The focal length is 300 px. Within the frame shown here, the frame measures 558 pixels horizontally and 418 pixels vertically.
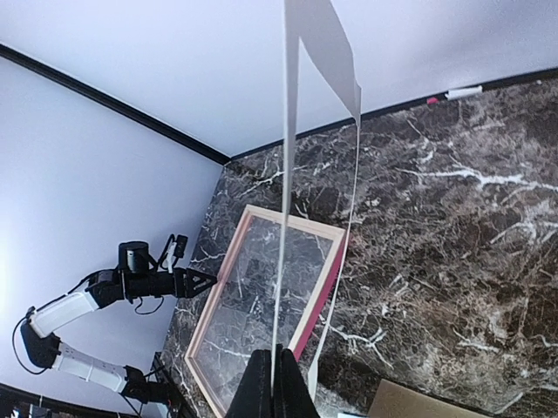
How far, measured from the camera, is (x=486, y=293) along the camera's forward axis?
25.6 cm

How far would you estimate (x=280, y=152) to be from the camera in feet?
2.40

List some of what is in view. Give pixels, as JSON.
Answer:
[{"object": "mat", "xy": [286, 174]}]

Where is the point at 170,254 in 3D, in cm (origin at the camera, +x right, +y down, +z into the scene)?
(-23.4, 10.5, 66.3)

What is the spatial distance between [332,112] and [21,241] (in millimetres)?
924

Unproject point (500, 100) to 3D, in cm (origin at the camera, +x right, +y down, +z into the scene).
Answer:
(31.4, -14.9, 30.6)

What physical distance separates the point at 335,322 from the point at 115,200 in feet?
2.48

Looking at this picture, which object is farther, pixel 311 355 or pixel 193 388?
pixel 193 388

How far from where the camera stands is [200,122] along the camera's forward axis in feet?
2.75

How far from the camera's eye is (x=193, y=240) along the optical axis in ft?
3.20

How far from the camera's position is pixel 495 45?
11.06 inches

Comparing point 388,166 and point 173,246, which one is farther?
point 173,246

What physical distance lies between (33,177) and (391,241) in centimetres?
94.7

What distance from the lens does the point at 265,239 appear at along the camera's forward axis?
2.093ft

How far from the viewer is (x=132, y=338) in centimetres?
85.3

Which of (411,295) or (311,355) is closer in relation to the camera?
(411,295)

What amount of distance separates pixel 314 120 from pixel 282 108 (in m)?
0.07

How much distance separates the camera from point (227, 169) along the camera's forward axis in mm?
969
